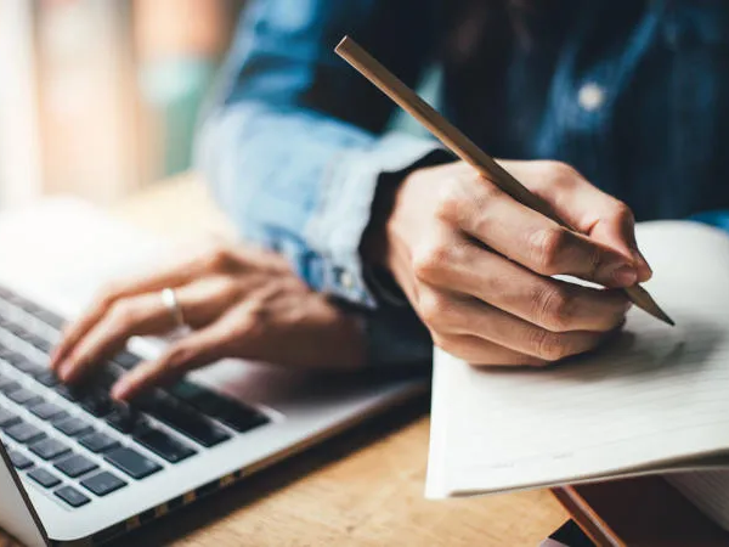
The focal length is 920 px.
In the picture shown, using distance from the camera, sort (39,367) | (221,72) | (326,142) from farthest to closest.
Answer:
(221,72) → (326,142) → (39,367)

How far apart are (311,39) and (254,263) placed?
1.05ft

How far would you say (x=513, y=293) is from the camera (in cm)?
47

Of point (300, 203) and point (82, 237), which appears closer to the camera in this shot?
point (300, 203)

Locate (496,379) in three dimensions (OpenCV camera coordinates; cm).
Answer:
(7, 6, 50)

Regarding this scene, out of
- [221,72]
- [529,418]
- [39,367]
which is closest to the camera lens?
[529,418]

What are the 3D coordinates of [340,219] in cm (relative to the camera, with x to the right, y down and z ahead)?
(-2, -4, 66)

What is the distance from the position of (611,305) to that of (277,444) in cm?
21

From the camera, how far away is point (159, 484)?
19.7 inches

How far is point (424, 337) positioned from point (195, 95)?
1.07m

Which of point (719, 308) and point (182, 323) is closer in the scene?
point (719, 308)

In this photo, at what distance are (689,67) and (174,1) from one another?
89 cm

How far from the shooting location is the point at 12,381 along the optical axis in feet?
2.03

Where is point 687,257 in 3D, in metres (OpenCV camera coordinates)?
(0.19, -0.01, 0.56)

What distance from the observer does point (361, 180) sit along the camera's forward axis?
651mm

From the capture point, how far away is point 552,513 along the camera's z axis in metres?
0.50

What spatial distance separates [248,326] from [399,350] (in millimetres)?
103

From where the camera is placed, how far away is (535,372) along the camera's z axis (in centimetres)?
49

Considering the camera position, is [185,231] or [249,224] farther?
[185,231]

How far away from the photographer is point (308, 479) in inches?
21.3

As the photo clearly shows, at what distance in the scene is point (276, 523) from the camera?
1.65 feet

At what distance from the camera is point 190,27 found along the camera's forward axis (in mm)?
1513

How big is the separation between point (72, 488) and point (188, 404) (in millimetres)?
106
